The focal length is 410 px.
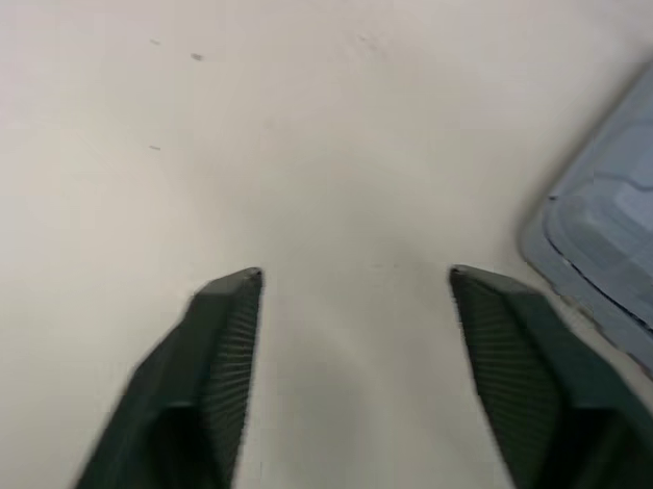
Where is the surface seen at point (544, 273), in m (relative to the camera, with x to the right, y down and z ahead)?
(0.085, 0.011, 0.161)

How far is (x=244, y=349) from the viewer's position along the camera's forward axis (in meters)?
0.080

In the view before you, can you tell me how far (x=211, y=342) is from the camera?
66 millimetres

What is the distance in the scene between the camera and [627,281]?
0.443ft

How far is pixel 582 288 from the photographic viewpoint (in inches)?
5.97

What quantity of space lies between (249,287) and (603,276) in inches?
4.94

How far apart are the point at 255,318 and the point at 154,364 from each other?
29 millimetres

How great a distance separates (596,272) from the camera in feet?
0.467

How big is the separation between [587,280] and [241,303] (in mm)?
132

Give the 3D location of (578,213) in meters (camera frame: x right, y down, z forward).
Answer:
(0.086, -0.010, 0.139)

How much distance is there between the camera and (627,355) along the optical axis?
0.154 meters

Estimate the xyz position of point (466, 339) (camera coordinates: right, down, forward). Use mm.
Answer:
(32, 22, 95)

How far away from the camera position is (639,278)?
0.130m

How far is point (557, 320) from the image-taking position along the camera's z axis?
0.068 meters

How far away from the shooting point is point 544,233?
15.4 centimetres

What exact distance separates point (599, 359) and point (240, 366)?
2.36 inches
